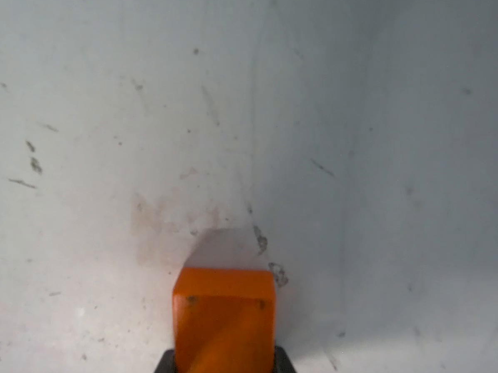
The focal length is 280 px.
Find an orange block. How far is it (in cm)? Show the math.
Location: (222, 302)
Edges: (175, 354), (273, 354)
Size in pixels = 273 − 175 = 98 px
Actual size ≈ 2.7 cm
Depth = focal length × actual size / size in pixels = 280 × 2.7 / 98 = 7.7 cm
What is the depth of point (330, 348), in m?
0.09
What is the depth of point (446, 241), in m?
0.08
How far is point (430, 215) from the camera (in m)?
0.08
